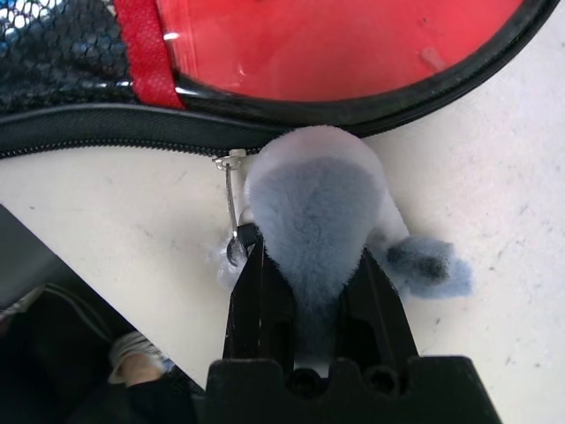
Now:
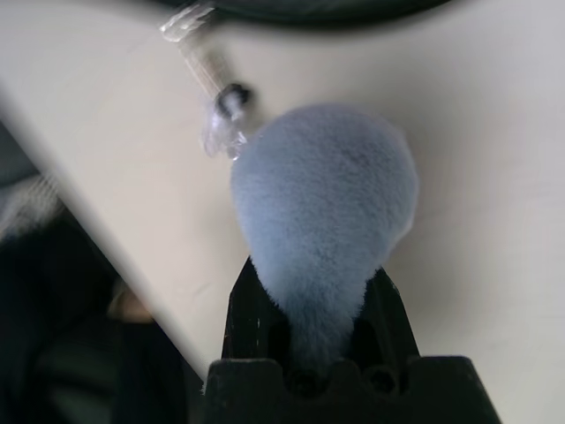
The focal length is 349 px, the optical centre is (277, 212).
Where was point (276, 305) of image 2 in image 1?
on the gripper
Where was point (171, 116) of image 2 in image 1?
[203, 192]
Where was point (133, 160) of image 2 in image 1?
[168, 243]
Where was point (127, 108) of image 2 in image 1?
[156, 192]
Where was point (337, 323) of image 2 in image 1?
moved
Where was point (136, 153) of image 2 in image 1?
[170, 235]
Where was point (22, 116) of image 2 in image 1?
[43, 218]
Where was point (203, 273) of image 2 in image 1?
hidden
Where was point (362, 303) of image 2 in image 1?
on the gripper
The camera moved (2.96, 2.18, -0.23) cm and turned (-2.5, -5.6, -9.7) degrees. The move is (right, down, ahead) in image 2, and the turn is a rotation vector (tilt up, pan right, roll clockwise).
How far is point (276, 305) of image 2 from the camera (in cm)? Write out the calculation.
In image 1: it moves with the camera, so can't triangulate
Estimated depth ≈ 9.8 cm
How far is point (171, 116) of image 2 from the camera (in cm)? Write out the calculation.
In image 1: (203, 192)
Lens distortion: small
With the camera's turn undone = (203, 192) rotated by (2.5, 5.6, 9.7) degrees = (243, 168)
Parallax in x = 243 − 171 = 72 px
Pixels from centre = 243 − 277 = -34 px
Depth = (focal length × move right − pixels from centre × move ahead) / parallax = (349 × 2.96 − (-34) × (-0.23)) / 72 = (1033.04 − 7.82) / 72 = 1025.22 / 72 = 14.2 cm
